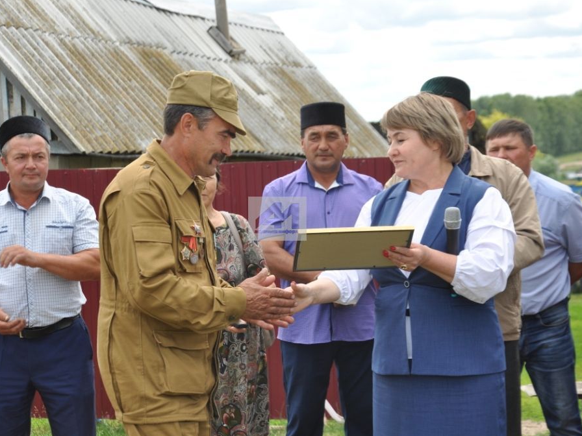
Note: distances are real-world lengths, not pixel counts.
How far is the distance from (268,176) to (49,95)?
560cm

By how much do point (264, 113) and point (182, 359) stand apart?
14.5 meters

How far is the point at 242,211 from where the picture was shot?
7.47 meters

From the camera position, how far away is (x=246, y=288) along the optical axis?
3.47 meters

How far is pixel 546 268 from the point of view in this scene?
5.45 metres

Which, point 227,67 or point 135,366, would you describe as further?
point 227,67

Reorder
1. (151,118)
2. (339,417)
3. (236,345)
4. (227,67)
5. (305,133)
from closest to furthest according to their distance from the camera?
1. (236,345)
2. (305,133)
3. (339,417)
4. (151,118)
5. (227,67)

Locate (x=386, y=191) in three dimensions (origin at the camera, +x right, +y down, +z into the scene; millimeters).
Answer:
(416, -115, 3796)

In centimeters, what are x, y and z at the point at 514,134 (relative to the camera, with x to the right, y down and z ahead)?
(147, -55, 574)

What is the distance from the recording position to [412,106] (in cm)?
357

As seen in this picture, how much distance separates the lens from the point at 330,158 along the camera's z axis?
17.4 ft

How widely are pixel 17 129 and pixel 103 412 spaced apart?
3.38 m

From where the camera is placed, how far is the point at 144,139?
13.2 meters

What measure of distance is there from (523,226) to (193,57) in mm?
14537

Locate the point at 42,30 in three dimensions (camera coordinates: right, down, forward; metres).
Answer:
(-3.84, -2.91, 13.35)

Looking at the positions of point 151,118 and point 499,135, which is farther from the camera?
point 151,118

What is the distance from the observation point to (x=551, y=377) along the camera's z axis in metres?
5.29

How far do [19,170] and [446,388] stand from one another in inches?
106

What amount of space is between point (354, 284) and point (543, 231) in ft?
6.84

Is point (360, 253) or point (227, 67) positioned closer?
point (360, 253)

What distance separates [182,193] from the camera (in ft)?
11.0

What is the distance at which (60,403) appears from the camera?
4.64 meters

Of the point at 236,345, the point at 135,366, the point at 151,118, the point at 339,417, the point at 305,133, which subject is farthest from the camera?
the point at 151,118
